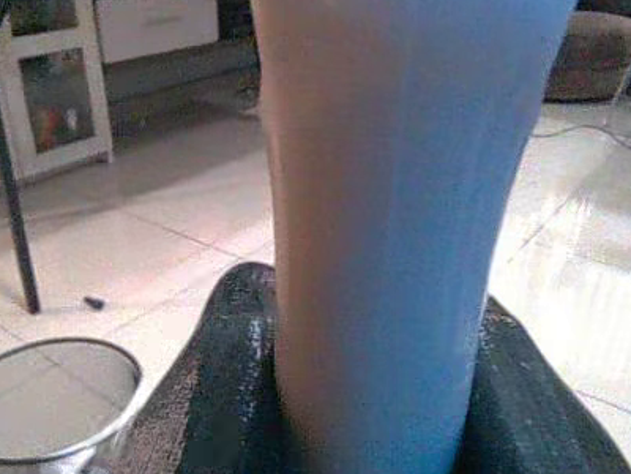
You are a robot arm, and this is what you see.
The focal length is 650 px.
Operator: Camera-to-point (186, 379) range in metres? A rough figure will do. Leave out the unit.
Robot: 0.06
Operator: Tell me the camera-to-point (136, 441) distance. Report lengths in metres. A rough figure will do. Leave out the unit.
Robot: 0.06
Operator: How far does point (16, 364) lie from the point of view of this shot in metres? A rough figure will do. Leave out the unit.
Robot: 0.83
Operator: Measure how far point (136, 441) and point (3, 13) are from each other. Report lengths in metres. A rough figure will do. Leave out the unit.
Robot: 1.32
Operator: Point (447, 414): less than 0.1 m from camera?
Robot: Yes
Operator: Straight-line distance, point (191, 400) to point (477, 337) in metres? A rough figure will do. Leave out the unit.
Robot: 0.03
